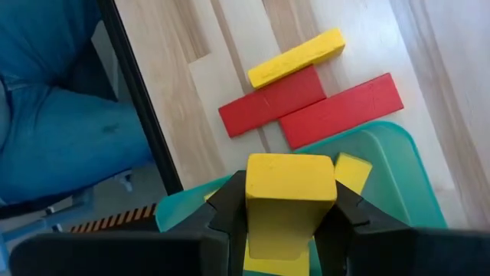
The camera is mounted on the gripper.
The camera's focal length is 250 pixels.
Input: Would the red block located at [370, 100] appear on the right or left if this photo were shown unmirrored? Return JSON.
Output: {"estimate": "right"}
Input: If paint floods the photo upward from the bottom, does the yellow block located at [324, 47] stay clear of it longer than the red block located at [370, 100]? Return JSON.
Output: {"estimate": "yes"}
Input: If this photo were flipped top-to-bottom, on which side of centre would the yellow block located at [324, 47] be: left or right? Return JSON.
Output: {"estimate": "right"}
